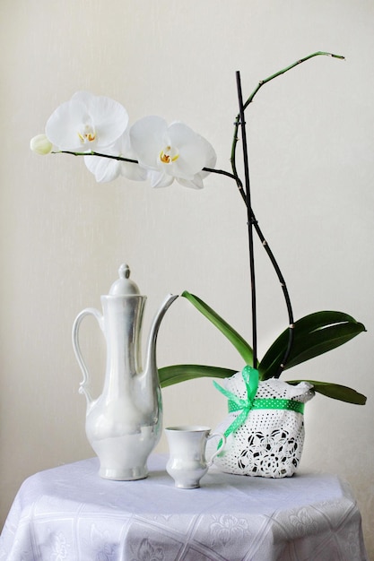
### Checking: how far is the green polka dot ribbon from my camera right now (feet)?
Its depth is about 4.3 feet.

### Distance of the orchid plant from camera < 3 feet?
No.

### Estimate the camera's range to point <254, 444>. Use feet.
About 4.2 feet from the camera.

